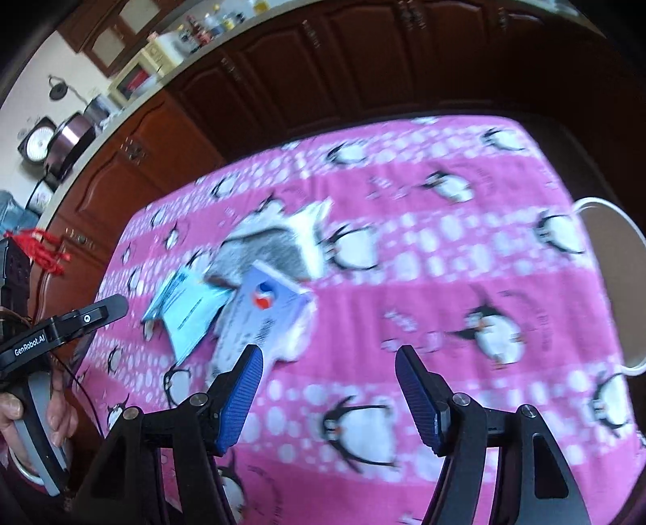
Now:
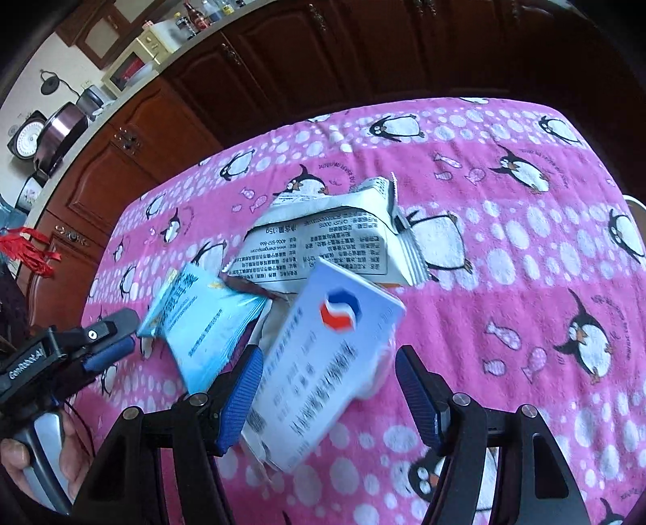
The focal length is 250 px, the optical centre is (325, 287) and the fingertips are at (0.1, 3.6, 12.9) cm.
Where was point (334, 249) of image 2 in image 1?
[273, 255]
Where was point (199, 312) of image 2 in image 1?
[186, 299]
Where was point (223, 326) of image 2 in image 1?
[203, 310]
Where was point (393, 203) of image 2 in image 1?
[320, 222]
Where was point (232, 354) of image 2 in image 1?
[208, 329]
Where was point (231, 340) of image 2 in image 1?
[208, 319]
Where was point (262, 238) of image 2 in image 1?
[230, 247]
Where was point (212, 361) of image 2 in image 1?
[194, 334]
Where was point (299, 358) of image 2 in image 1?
[241, 329]
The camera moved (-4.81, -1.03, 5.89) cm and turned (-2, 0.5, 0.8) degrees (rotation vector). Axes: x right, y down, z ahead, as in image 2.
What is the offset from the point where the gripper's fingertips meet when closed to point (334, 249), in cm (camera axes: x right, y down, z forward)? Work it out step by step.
In image 1: (273, 255)
Lens distortion: small
Corrected for the turn = (273, 255) rotated by (2, -0.5, -0.8) degrees = (270, 247)
Shift in x = 270 - 334 = -64 px
Pixels from centre = 270 - 325 = -55 px
Depth = (focal length * move right - pixels from centre * move ahead) / shift = (250 * (-4.81) - (-55) * 5.89) / (-64) = (-1202.5 - (-323.95)) / (-64) = -878.55 / (-64) = 13.7 cm
Right of the camera = (x - centre x) * depth / focal length = (334 - 325) * 13.7 / 250 = 0.5 cm
Down from the camera = (y - centre y) * depth / focal length = (249 - 287) * 13.7 / 250 = -2.1 cm
Offset = (right, down, depth) - fingertips = (0.5, -2.1, 13.7) - (0.1, 3.6, 12.9) = (0.4, -5.7, 0.8) cm
Would closing now pinch that exact spot? no
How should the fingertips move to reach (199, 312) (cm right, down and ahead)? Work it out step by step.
In image 1: (186, 299)
Lens distortion: significant, but it mostly cancels in the depth
Corrected for the turn = (186, 299) rotated by (2, -0.5, -0.8) degrees = (183, 292)
Shift in y = 292 - 312 = -20 px
Pixels from centre = 292 - 287 = 5 px
Depth = (focal length * move down - pixels from centre * move ahead) / shift = (250 * (-1.03) - 5 * 5.89) / (-20) = (-257.5 - 29.45) / (-20) = -286.95 / (-20) = 14.3 cm
Right of the camera: about -8.0 cm
Down from the camera: about 1.6 cm
Offset = (right, down, depth) - fingertips = (-8.0, 1.6, 14.3) - (0.1, 3.6, 12.9) = (-8.1, -2.0, 1.4) cm
Would closing now pinch that exact spot? no
